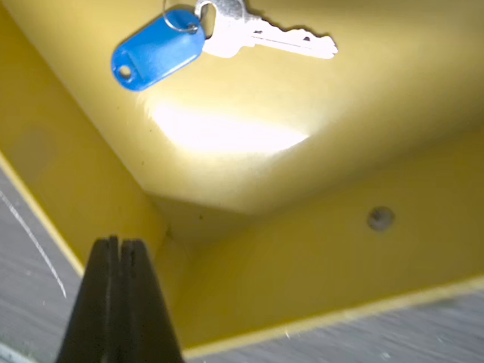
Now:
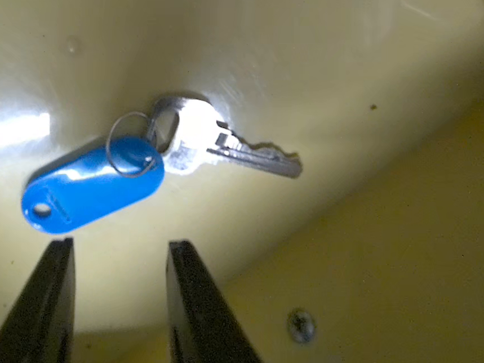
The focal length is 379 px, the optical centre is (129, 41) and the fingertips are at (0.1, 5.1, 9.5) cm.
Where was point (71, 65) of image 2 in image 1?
out of view
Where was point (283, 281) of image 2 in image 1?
[373, 193]
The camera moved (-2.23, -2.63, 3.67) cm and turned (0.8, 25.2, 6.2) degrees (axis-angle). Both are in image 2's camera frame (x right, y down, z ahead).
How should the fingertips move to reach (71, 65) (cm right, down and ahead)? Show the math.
Same point in image 1: out of view, so can't triangulate
Depth ≈ 11.1 cm
Right of the camera = (x - centre x) * depth / focal length = (71 - 129) * 11.1 / 379 = -1.7 cm
Down from the camera = (y - centre y) * depth / focal length = (65 - 41) * 11.1 / 379 = 0.7 cm
From the fingertips = (right, down, depth) - fingertips = (-1.7, 0.7, 11.1) - (0.1, 5.1, 9.5) = (-1.8, -4.4, 1.6) cm
Between the fingers? no
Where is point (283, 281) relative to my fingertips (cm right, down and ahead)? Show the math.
Same point in image 1: (373, 193)
Lens distortion: small
Without the rotation = (373, 193) rotated by (-0.8, -25.2, -6.2) degrees = (192, 160)
Shift in y = 160 - 281 = -121 px
Pixels from centre = 160 - 41 = 119 px
Depth = (focal length * move down - pixels from centre * move ahead) / shift = (379 * (-2.63) - 119 * 3.67) / (-121) = (-996.77 - 436.73) / (-121) = -1433.5 / (-121) = 11.8 cm
Right of the camera ≈ 4.8 cm
Down from the camera ≈ 7.0 cm
From the fingertips = (right, down, depth) - fingertips = (4.8, 7.0, 11.8) - (0.1, 5.1, 9.5) = (4.7, 1.9, 2.3) cm
Between the fingers? no
